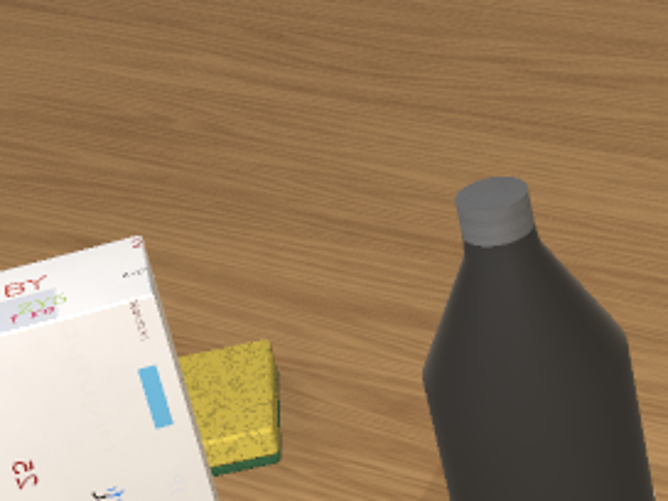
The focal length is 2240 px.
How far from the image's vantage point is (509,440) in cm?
90.9

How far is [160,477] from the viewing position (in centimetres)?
94.2

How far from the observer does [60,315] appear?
90.6 centimetres

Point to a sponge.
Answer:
(236, 406)

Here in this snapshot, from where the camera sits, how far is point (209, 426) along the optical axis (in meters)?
1.359

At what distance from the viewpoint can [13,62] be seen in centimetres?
204.8
